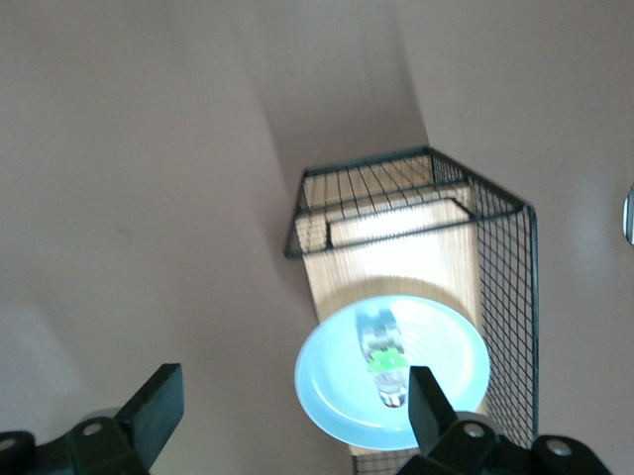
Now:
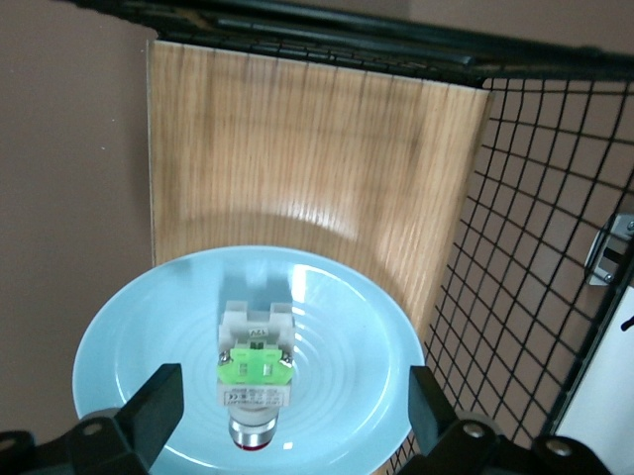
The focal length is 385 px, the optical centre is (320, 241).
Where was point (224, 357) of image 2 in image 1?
[369, 359]
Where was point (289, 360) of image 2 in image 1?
[403, 353]
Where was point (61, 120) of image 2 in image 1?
[230, 242]
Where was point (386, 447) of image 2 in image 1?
[478, 394]
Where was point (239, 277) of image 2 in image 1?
[364, 316]
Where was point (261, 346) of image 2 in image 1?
[386, 349]
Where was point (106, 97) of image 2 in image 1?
[251, 222]
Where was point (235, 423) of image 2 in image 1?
[383, 393]
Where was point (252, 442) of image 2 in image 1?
[395, 402]
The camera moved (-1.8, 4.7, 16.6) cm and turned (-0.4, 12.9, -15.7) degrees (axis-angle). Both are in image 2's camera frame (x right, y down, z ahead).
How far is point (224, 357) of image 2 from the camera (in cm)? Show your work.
In image 1: (369, 359)
Lens distortion: small
Corrected for the turn = (369, 359) rotated by (0.4, -12.9, 15.7) degrees = (249, 354)
Disparity in x = 249 - 224 = 25 px
Pixels from centre = 249 - 320 = -71 px
Depth = (focal length · move right - pixels from centre · move ahead) / disparity = (385 · (-1.8) - (-71) · 16.6) / 25 = (-693 - (-1178.6)) / 25 = 485.6 / 25 = 19.4 cm
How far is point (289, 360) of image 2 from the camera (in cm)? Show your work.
In image 1: (403, 353)
Lens distortion: small
Corrected for the turn = (403, 353) rotated by (0.4, -12.9, 15.7) degrees = (284, 355)
Disparity in x = 284 - 289 = -5 px, too small to triangulate
Estimated depth ≈ 18.9 cm
